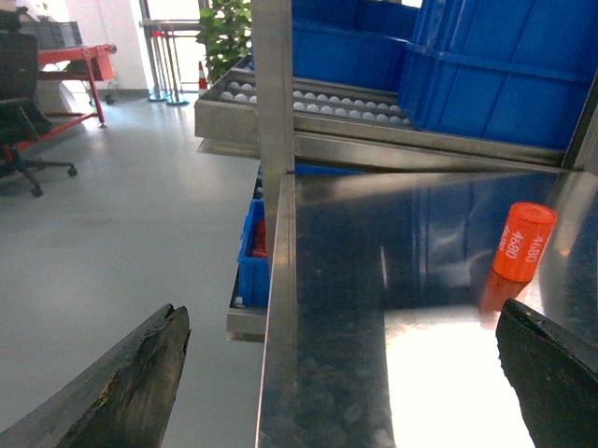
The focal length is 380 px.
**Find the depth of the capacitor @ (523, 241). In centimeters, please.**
Roughly 41.4 centimeters from the viewpoint.

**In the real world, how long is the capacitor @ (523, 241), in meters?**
It's about 0.093 meters long.

